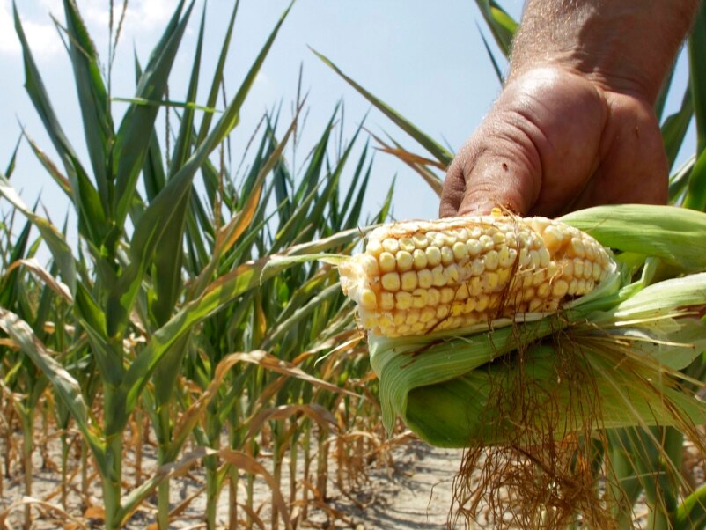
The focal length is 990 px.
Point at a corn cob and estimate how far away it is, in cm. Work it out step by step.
Pixel: (470, 271)
Opposite edges: (341, 285), (609, 256)
Apparent span = sqrt((609 - 341)**2 + (285 - 256)**2) = 270 px
Physical span ~ 12.0 cm
Depth = focal length * physical span / apparent span = 990 * 12.0 / 270 = 44.0 cm
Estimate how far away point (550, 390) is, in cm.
45.1
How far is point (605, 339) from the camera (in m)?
0.442
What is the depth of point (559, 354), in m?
0.442
